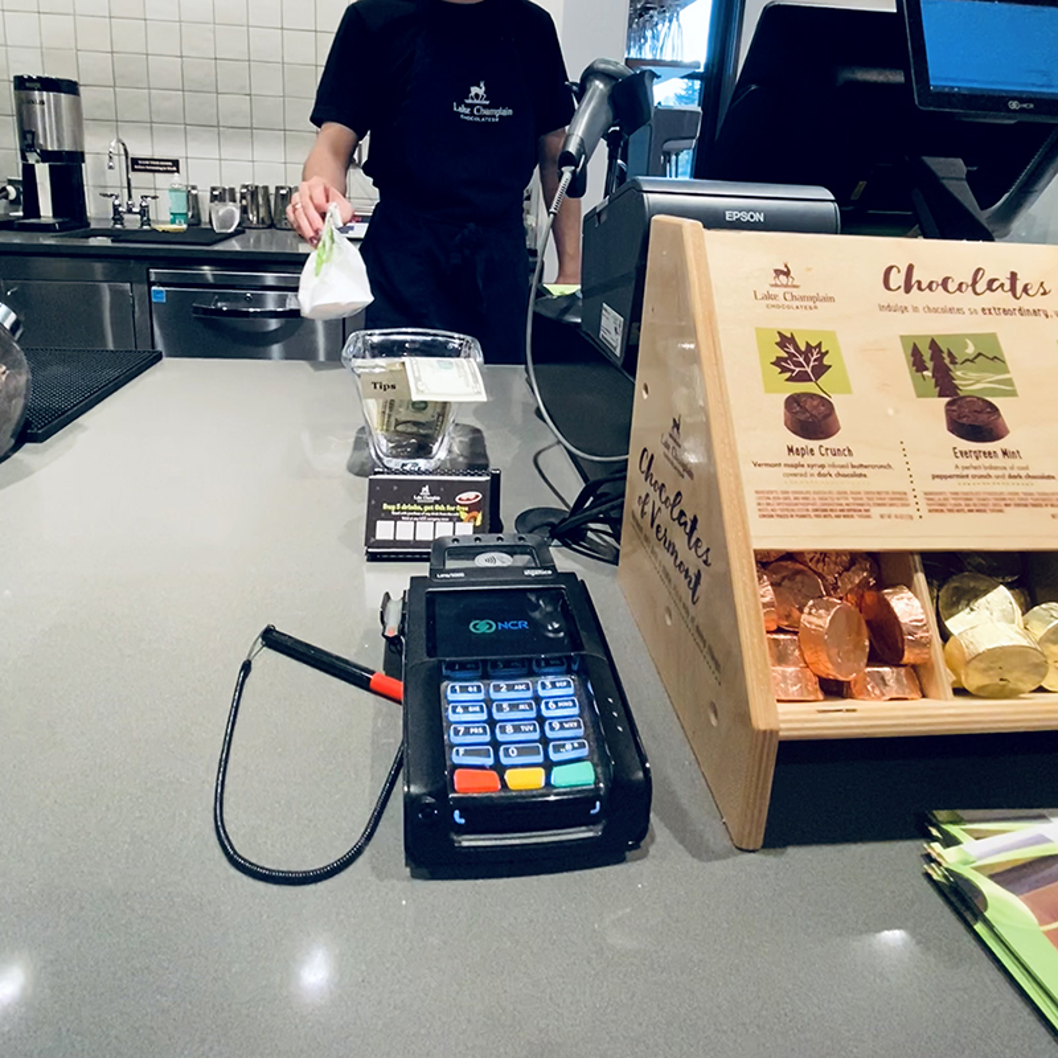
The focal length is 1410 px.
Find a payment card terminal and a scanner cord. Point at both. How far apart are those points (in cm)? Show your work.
Payment card terminal: at (515, 714), depth ≈ 57.4 cm
Scanner cord: at (528, 333), depth ≈ 99.3 cm
Offset across the image ≈ 21.2 cm
Depth offset = 99.3 − 57.4 = 41.9 cm
Straight-line distance = √(offset across the image² + depth offset²) = √(21.2² + 41.9²) = 47.0 cm
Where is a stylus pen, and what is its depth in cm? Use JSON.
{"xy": [332, 664], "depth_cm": 65.8}
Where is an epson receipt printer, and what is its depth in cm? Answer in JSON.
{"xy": [634, 230], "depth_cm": 77.0}
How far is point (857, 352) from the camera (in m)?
0.618
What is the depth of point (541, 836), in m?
0.549
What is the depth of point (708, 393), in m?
0.600
